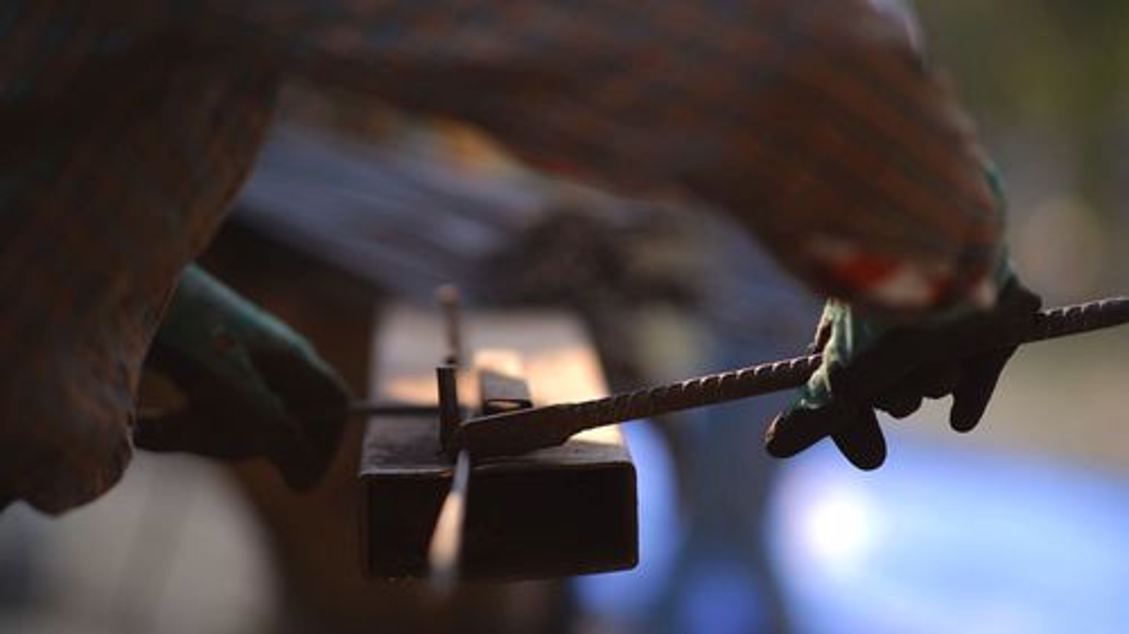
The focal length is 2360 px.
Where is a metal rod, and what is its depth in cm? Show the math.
Pixel: (450, 529)
Edges: (439, 592), (464, 452)
Apparent span = √((464 − 439)² + (592 − 452)²) = 142 px
Physical span ≈ 7.2 cm
Distance = focal length × physical span / apparent span = 2360 × 7.2 / 142 = 119.7 cm
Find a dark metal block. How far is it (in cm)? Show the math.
Pixel: (502, 490)
Edges: (378, 391), (637, 553)
Apparent span = √((637 − 378)² + (553 − 391)²) = 305 px
Physical span ≈ 18.7 cm
Distance = focal length × physical span / apparent span = 2360 × 18.7 / 305 = 144.7 cm
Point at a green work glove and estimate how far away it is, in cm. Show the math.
Pixel: (897, 373)
Edges: (766, 434), (1039, 305)
Apparent span = √((1039 − 766)² + (434 − 305)²) = 302 px
Physical span ≈ 17.7 cm
Distance = focal length × physical span / apparent span = 2360 × 17.7 / 302 = 138.3 cm
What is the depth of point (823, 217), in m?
1.18
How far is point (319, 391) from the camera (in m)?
1.70
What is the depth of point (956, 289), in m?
1.20
